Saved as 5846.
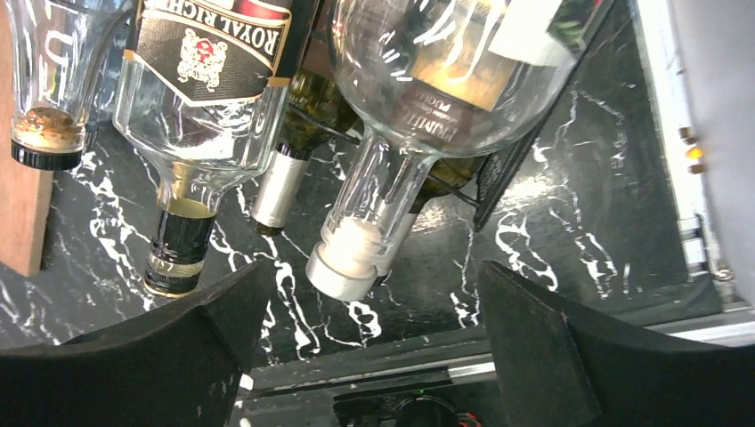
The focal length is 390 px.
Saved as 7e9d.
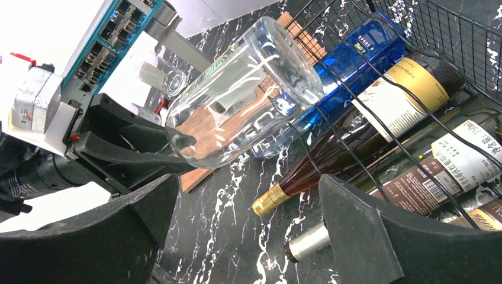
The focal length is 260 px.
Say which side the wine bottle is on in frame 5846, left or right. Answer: Left
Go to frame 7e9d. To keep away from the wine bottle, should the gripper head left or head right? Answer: Left
